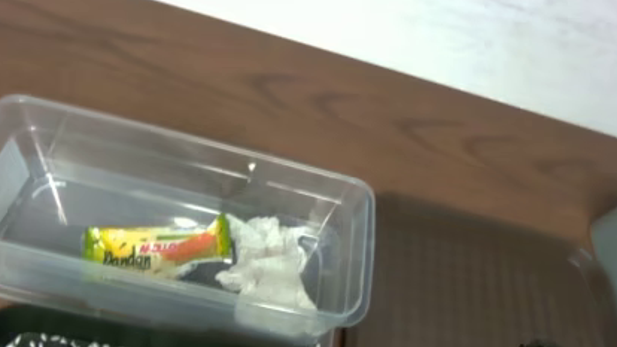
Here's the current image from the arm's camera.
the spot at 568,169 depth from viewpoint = 66.8 cm
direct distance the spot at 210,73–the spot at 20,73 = 21.4 cm
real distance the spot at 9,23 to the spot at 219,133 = 29.1 cm
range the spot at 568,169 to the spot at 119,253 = 58.3 cm
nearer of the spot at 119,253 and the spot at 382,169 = The spot at 119,253
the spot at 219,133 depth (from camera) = 55.6 cm
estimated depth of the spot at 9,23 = 57.6 cm
